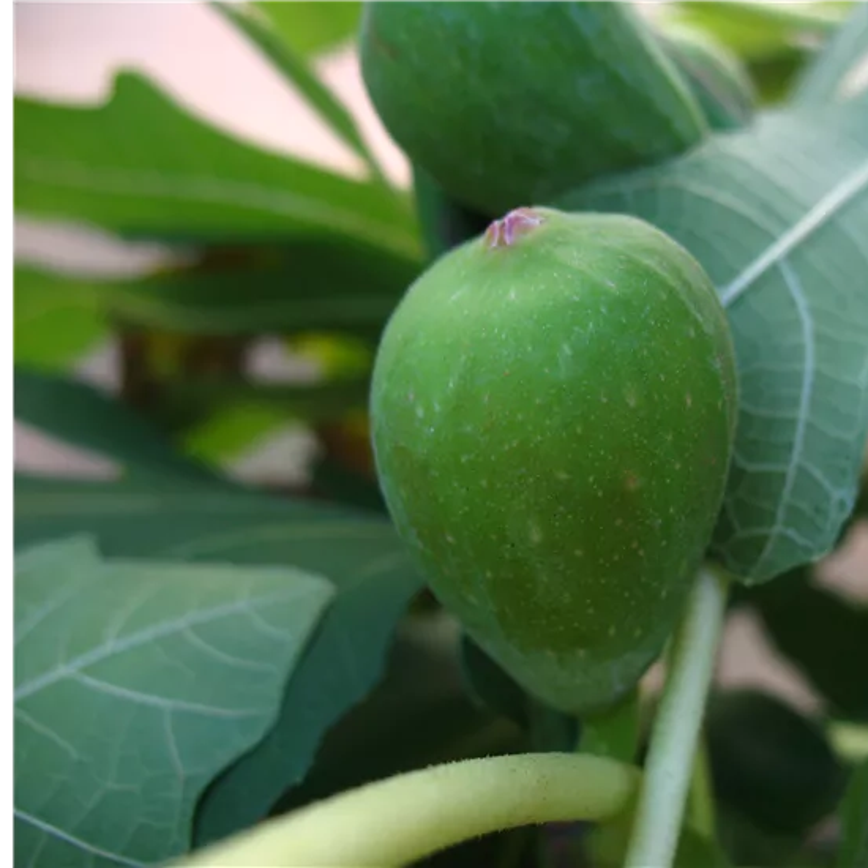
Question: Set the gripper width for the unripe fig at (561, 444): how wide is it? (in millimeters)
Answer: 35mm

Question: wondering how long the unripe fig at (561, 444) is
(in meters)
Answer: 0.049m

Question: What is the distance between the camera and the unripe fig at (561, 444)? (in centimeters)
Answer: 18.5cm

